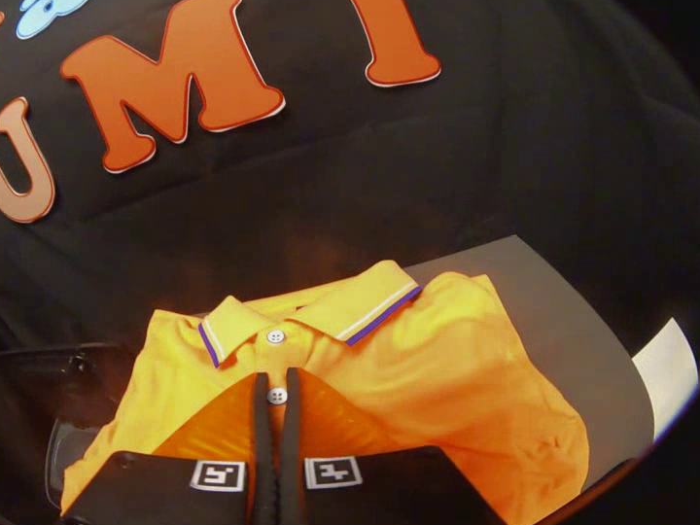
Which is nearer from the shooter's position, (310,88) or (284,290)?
(310,88)

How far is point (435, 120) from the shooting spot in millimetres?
556

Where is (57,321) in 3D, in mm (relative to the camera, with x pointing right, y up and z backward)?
(-857, -237, -618)

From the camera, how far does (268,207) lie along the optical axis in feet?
1.928

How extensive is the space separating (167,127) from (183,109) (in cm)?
5.0

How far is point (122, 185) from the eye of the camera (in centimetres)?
47.6

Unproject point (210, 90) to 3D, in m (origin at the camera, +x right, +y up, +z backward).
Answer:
(-0.225, 0.342, -0.422)

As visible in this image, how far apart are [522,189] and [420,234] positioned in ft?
1.067

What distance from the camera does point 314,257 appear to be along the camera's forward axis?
0.677 meters

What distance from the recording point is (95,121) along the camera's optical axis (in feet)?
1.240

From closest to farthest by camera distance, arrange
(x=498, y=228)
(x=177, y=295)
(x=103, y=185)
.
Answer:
(x=103, y=185)
(x=177, y=295)
(x=498, y=228)

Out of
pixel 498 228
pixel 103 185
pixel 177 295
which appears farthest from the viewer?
pixel 498 228

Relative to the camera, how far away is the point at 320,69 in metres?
0.451

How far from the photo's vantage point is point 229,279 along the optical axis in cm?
66.1

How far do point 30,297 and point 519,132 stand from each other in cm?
143.8

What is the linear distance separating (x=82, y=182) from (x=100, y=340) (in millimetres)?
579

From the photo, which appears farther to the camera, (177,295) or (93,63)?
(177,295)

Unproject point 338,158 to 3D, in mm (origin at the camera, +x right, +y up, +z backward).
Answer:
(-15, 223, -564)

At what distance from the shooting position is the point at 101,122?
0.384m

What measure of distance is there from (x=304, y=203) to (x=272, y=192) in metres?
0.069

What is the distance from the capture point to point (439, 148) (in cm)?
59.5

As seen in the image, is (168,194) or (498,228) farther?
(498,228)

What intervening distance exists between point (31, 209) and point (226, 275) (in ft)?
1.751
